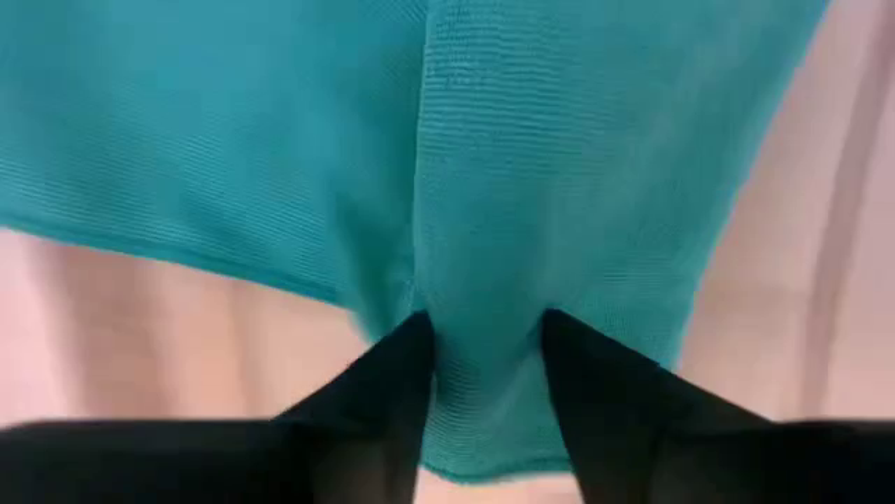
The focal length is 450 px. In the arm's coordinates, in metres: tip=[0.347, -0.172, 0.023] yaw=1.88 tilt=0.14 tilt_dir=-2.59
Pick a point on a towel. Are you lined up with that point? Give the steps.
Towel: at (481, 315)
Going straight down, the gripper lands at: (493, 335)
Gap right in the picture ≈ -0.003 m
Gap up in the picture ≈ 0.007 m
Picture right, in the arm's axes = (cos(yaw), sin(yaw)) = (cos(1.88), sin(1.88)) = (-0.304, 0.953)
Picture up, in the arm's axes = (-sin(yaw), cos(yaw)) = (-0.953, -0.304)
Move = gap right × picture right + gap up × picture up = -0.003 × (-0.304, 0.953) + 0.007 × (-0.953, -0.304) = (-0.006, -0.005) m
Target = tip + move = (0.347, -0.172) + (-0.006, -0.005) = (0.341, -0.177) m
Length of the move = √((-0.006)² + (-0.005)²) = 0.008 m
Lined up (within 0.02 m)? 0.008 < 0.02, so yes
